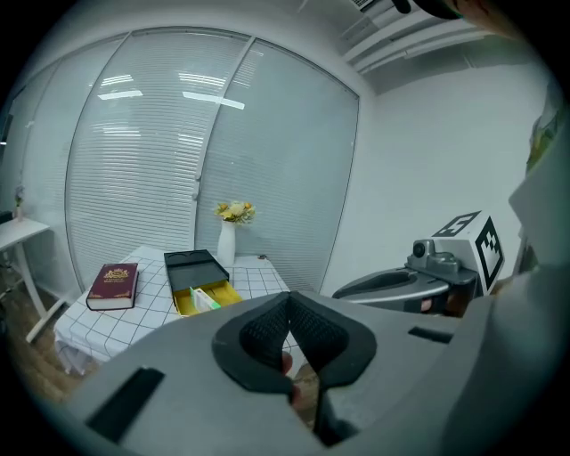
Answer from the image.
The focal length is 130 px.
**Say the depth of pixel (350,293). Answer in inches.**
5.1

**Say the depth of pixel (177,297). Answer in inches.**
12.9

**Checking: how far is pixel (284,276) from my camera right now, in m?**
1.038

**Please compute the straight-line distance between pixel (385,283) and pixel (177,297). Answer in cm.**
52.4

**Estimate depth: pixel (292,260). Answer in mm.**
1033

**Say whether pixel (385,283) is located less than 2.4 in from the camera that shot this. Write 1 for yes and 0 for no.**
0

